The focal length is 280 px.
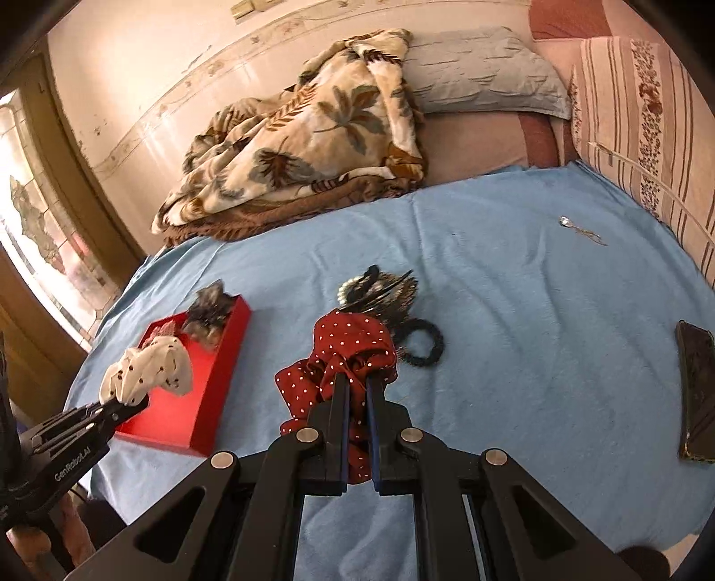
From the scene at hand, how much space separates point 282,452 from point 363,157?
0.58 meters

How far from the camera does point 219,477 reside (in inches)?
2.07

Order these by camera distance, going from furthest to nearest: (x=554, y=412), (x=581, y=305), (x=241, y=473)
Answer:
(x=581, y=305), (x=554, y=412), (x=241, y=473)

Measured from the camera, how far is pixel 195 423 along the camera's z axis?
23.9cm

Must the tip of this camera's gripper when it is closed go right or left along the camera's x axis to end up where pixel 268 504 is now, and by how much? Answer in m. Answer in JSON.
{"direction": "left", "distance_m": 0.019}

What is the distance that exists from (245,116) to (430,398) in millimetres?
897

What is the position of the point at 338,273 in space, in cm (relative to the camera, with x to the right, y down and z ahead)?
(-2.1, -5.3, 40.6)

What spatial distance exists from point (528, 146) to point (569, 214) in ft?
0.83

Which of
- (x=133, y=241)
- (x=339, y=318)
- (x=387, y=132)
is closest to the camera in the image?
(x=339, y=318)

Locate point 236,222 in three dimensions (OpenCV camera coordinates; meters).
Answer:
(-0.305, -0.227, 0.647)

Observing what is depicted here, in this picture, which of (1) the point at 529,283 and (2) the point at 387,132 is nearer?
(1) the point at 529,283

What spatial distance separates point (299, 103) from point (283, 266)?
1.272ft

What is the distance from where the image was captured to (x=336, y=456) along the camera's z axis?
69 mm

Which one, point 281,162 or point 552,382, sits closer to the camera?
point 552,382

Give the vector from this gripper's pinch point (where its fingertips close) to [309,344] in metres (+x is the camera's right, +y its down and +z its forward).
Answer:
(-0.053, 0.006, 0.197)

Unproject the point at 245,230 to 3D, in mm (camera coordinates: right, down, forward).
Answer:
(-277, -203, 649)

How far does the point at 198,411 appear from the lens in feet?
0.82

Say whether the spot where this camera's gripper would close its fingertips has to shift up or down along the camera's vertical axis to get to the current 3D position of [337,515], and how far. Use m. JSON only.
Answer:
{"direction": "down", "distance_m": 0.129}

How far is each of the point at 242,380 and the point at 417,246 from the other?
0.30 metres

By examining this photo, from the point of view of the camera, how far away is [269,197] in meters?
0.58

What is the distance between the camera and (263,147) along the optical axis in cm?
50.3

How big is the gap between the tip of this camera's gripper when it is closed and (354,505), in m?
0.13

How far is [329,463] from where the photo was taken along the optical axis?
0.07 m

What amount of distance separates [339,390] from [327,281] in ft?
1.03

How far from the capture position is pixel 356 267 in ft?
1.32

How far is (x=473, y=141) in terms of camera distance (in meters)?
0.47

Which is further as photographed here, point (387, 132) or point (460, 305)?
point (387, 132)
